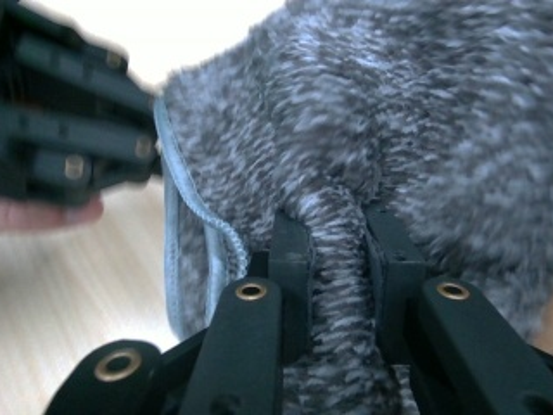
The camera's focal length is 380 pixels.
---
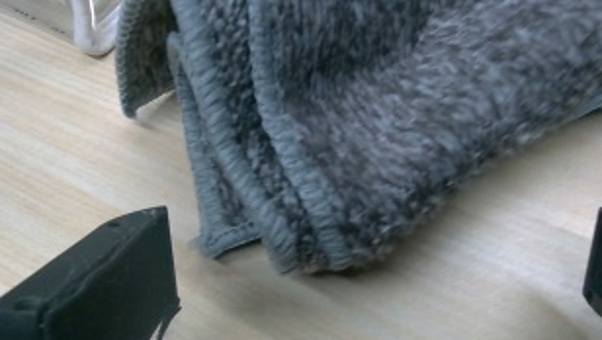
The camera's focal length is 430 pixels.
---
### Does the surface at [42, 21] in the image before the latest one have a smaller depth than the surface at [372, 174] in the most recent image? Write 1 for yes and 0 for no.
0

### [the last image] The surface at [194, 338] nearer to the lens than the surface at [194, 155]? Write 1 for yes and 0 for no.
1

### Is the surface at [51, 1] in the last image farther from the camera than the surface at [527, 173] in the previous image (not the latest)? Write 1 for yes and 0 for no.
1

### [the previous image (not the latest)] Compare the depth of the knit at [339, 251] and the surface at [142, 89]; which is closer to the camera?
The knit at [339, 251]

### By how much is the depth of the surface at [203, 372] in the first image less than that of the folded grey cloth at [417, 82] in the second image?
58 millimeters

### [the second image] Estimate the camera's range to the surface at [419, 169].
96 millimeters

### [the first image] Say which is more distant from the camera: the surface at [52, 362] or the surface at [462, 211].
The surface at [52, 362]

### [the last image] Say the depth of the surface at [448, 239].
110 millimeters

